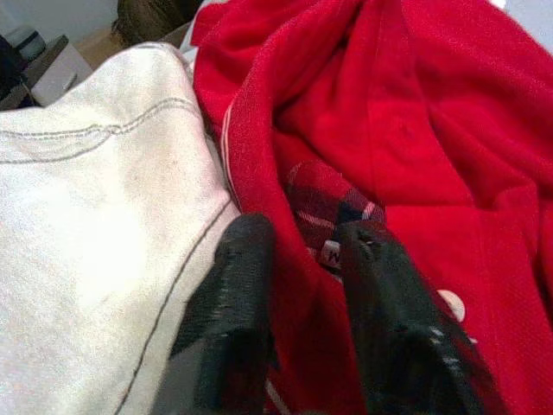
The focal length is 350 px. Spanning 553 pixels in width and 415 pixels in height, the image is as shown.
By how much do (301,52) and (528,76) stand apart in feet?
0.326

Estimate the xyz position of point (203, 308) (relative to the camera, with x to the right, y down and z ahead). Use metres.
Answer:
(-0.014, 0.018, 0.064)

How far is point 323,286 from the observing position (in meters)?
0.102

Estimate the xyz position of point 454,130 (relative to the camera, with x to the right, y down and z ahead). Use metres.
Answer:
(0.075, -0.034, 0.147)

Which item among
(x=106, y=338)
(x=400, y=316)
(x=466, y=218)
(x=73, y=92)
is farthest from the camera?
(x=73, y=92)

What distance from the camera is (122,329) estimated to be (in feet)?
0.322

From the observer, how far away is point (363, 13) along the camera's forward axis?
160mm

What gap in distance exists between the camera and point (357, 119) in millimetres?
152

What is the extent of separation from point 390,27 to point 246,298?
0.152 m

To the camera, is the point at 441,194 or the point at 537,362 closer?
the point at 537,362

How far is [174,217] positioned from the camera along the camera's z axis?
12.0 centimetres

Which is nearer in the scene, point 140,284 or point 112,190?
point 140,284

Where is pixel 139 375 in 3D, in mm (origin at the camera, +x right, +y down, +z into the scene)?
(-36, 43, 91)

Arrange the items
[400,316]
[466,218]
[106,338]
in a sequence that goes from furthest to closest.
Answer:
1. [466,218]
2. [106,338]
3. [400,316]

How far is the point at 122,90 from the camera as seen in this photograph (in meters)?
0.169

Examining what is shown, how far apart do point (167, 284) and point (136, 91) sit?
0.106 m

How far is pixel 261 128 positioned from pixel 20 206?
3.43 inches

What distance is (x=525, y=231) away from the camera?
0.125 metres

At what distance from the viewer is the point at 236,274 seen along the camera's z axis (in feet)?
0.229

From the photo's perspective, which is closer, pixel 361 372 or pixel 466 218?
pixel 361 372

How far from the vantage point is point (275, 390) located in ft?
0.315

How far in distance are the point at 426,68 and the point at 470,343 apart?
136mm

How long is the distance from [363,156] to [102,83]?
0.133 meters
